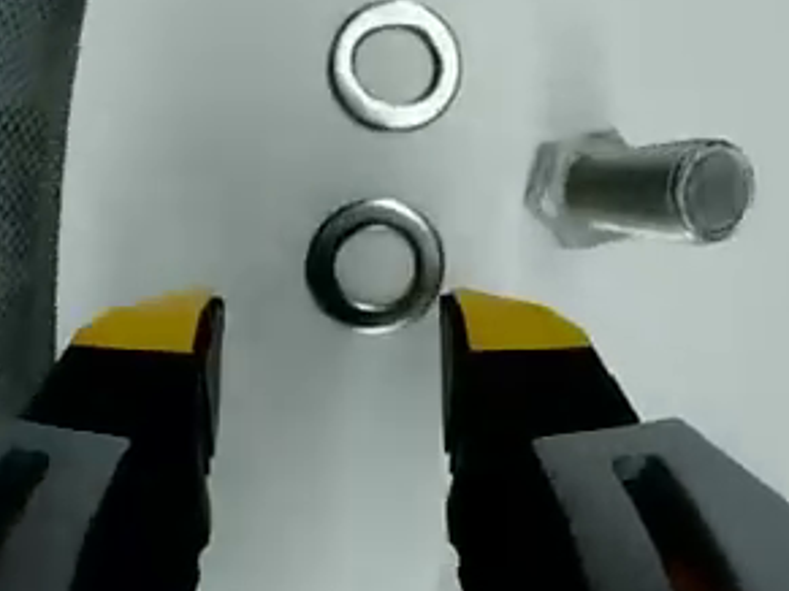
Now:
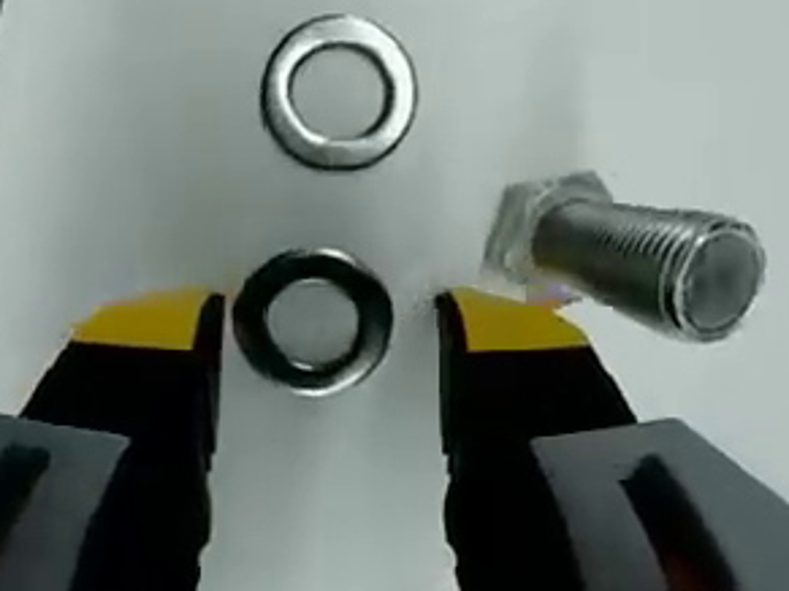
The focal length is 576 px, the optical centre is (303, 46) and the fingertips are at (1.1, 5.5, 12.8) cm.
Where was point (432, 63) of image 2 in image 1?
[474, 40]
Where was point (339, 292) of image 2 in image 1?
[397, 237]
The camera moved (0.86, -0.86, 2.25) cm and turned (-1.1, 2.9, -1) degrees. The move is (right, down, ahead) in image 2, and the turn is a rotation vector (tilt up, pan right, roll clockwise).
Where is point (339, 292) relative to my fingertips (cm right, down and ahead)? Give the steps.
In image 1: (397, 237)
Lens distortion: too large to triangulate
Estimated depth ≈ 12.7 cm
Right of the camera ≈ 0.8 cm
Down from the camera ≈ 5.8 cm
Offset = (right, down, depth) − fingertips = (0.8, 5.8, 12.7) − (1.1, 5.5, 12.8) = (-0.3, 0.3, -0.1) cm
Would the fingertips close on that exact spot? yes
